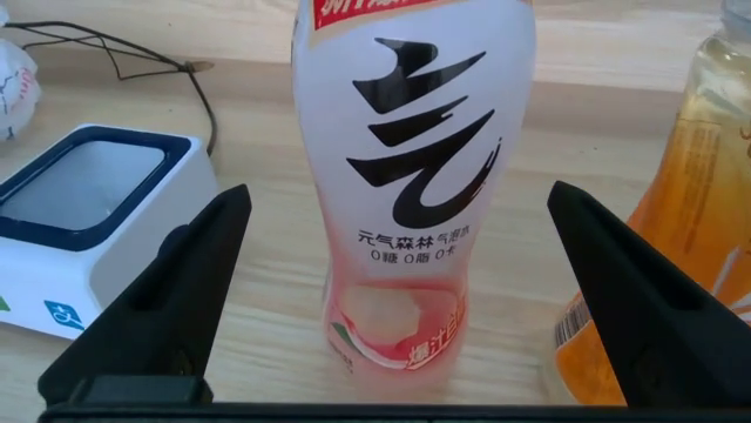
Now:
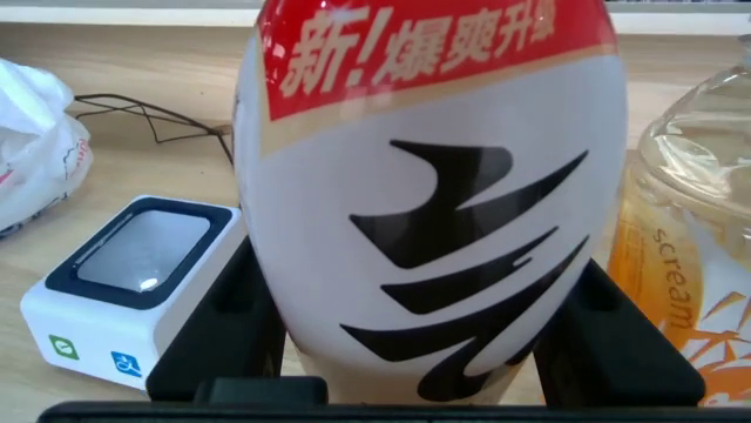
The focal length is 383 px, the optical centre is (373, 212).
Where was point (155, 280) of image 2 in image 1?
[96, 217]
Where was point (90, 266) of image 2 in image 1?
[18, 202]
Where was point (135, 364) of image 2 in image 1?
[74, 315]
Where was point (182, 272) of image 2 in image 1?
[129, 207]
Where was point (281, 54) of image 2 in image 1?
out of view
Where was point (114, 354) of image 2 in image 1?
[48, 303]
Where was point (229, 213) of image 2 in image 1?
[187, 142]
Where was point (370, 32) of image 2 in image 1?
out of view
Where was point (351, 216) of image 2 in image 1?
moved
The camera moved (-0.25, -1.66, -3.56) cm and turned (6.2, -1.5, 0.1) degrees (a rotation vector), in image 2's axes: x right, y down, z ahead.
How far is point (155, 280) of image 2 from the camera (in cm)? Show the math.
In image 1: (96, 217)
Lens distortion: small
With the camera's turn undone = (96, 217) rotated by (-6.2, 1.5, -0.1) degrees = (109, 259)
Disparity in x = 109 - 155 = -46 px
Pixels from centre = 109 - 373 = -264 px
Depth = (focal length × move right - pixels from centre × move ahead) / disparity = (383 × (-0.25) - (-264) × (-3.56)) / (-46) = (-95.75 - 939.84) / (-46) = -1035.59 / (-46) = 22.5 cm
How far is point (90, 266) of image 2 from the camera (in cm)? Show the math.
In image 1: (18, 202)
Lens distortion: small
With the camera's turn undone = (18, 202) rotated by (-6.2, 1.5, -0.1) degrees = (35, 244)
Disparity in x = 35 - 90 = -55 px
Pixels from centre = 35 - 373 = -338 px
Depth = (focal length × move right - pixels from centre × move ahead) / disparity = (383 × (-0.25) - (-338) × (-3.56)) / (-55) = (-95.75 - 1203.28) / (-55) = -1299.03 / (-55) = 23.6 cm
